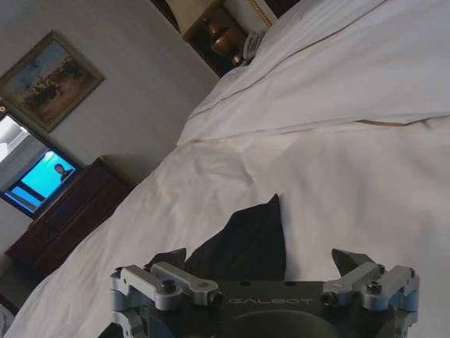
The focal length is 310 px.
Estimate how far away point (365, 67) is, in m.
0.37
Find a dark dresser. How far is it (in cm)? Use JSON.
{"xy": [97, 189], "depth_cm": 286.3}
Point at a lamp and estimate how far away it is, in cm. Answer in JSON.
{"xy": [197, 10], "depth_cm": 209.8}
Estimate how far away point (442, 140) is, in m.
0.29
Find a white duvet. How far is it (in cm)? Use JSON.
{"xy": [408, 195], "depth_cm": 28.4}
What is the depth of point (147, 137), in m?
3.44
